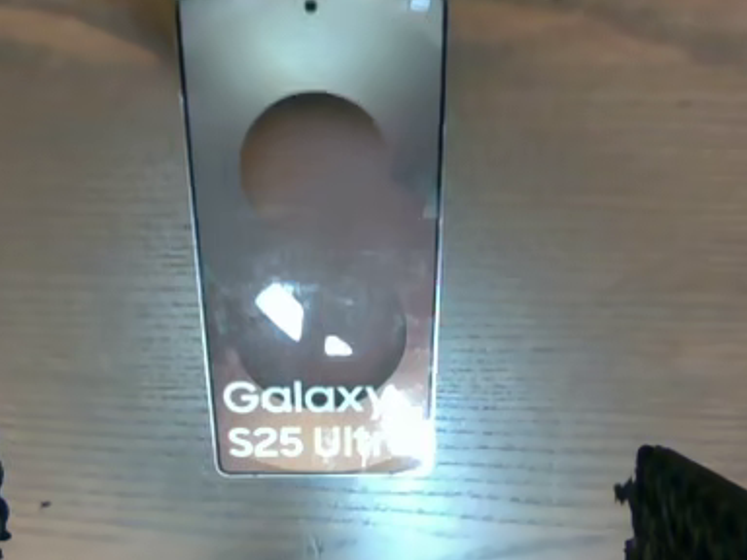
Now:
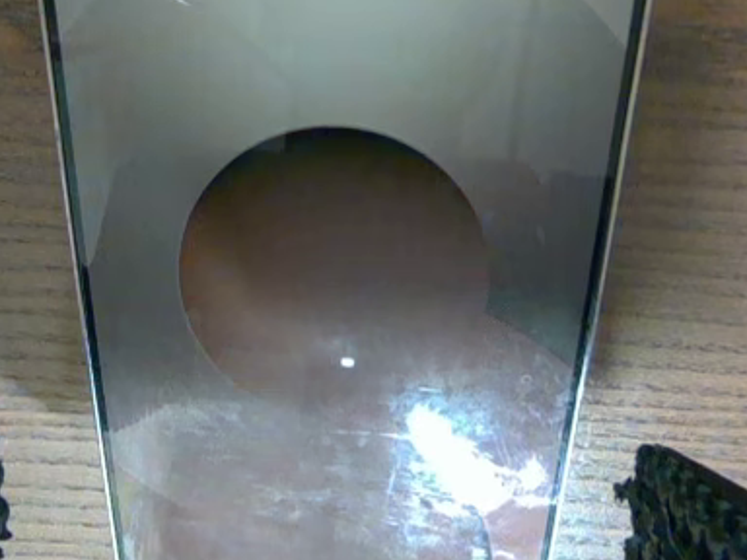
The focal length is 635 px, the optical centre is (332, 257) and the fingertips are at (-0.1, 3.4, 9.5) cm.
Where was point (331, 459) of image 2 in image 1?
[316, 265]
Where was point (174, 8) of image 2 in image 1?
[236, 42]
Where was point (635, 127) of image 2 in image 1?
[450, 85]
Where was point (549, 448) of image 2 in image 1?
[429, 255]
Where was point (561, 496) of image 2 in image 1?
[439, 285]
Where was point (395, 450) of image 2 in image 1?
[350, 259]
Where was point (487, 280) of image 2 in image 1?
[387, 168]
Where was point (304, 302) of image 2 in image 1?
[300, 183]
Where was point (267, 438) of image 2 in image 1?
[283, 255]
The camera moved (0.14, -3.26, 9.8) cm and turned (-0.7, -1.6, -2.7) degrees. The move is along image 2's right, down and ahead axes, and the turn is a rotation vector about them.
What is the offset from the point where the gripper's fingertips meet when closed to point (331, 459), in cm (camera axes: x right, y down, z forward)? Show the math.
In image 1: (316, 265)
Lens distortion: small
Without the rotation = (316, 265) rotated by (0.7, 1.6, 2.7) degrees = (334, 257)
Shift in y = 257 - 459 = -202 px
Pixels from centre = 257 - 257 = 0 px
Depth = (focal length * move down - pixels from centre * move ahead) / shift = (635 * (-3.26) - 0 * 9.8) / (-202) = (-2070.1 - 0) / (-202) = -2070.1 / (-202) = 10.2 cm
Right of the camera = (x - centre x) * depth / focal length = (331 - 332) * 10.2 / 635 = 0.0 cm
Down from the camera = (y - centre y) * depth / focal length = (459 - 257) * 10.2 / 635 = 3.2 cm
Offset = (right, down, depth) - fingertips = (0.0, 3.2, 10.2) - (-0.1, 3.4, 9.5) = (0.1, -0.2, 0.7) cm
Is that point where the fingertips would close? maybe
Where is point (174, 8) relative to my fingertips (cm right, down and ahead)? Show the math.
In image 1: (236, 42)
Lens distortion: small
Without the rotation = (236, 42) rotated by (0.7, 1.6, 2.7) degrees = (264, 30)
Shift in x = 264 - 174 = 90 px
Pixels from centre = 264 - 332 = -68 px
Depth = (focal length * move right - pixels from centre * move ahead) / shift = (635 * 0.14 - (-68) * 9.8) / 90 = (88.9 - (-666.4)) / 90 = 755.3 / 90 = 8.4 cm
Right of the camera = (x - centre x) * depth / focal length = (174 - 332) * 8.4 / 635 = -2.1 cm
Down from the camera = (y - centre y) * depth / focal length = (8 - 257) * 8.4 / 635 = -3.3 cm
Offset = (right, down, depth) - fingertips = (-2.1, -3.3, 8.4) - (-0.1, 3.4, 9.5) = (-2.0, -6.7, -1.1) cm
Is that point where the fingertips would close? no
